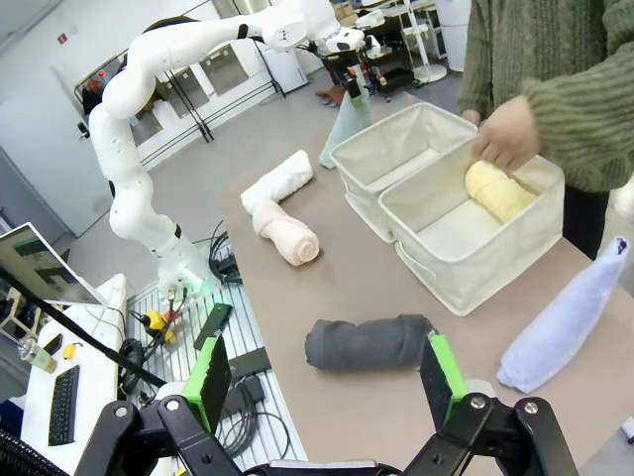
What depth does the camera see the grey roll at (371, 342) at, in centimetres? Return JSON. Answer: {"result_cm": 51.8}
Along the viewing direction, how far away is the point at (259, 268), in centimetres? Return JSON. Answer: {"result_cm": 84.0}
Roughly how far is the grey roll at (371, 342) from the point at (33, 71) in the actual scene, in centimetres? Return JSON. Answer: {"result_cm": 477.4}
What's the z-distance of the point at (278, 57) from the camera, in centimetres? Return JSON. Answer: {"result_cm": 373.6}
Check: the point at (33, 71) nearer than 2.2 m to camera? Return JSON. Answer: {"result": false}
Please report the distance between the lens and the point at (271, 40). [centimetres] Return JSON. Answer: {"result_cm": 70.3}
